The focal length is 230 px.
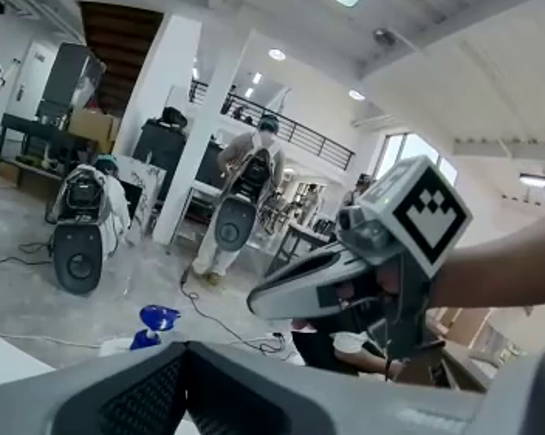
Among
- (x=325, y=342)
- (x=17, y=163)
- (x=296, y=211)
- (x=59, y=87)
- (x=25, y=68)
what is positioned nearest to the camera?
(x=325, y=342)

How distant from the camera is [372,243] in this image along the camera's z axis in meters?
0.20

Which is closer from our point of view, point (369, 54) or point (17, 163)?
point (17, 163)

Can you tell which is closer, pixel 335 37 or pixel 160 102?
pixel 335 37

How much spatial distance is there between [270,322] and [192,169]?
5.555 feet

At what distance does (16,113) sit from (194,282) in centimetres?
471.3

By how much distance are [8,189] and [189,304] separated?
2457 millimetres

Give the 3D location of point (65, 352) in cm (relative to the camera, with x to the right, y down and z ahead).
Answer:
(-83.7, 59.9, 63.9)

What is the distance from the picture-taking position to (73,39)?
2731 mm

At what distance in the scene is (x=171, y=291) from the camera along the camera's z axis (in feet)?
5.29

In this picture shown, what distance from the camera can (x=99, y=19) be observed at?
2206 mm

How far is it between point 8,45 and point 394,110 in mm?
5951

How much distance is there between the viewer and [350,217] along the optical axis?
0.761 feet

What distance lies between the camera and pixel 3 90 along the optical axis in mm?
1950

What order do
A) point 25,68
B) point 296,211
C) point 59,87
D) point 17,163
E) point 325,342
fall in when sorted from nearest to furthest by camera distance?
point 325,342 < point 17,163 < point 59,87 < point 25,68 < point 296,211

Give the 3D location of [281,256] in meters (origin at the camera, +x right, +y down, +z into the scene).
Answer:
(0.114, 0.473, 2.930)

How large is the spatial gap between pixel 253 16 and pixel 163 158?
6.401ft

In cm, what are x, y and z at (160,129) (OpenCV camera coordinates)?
(-125.6, -107.8, 244.1)

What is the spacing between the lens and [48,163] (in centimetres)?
174.7

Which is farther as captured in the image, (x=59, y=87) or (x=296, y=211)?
(x=296, y=211)

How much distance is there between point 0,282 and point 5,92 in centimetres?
419.3

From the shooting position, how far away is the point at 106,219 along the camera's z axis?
1.15 m

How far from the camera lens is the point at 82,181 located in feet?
3.65
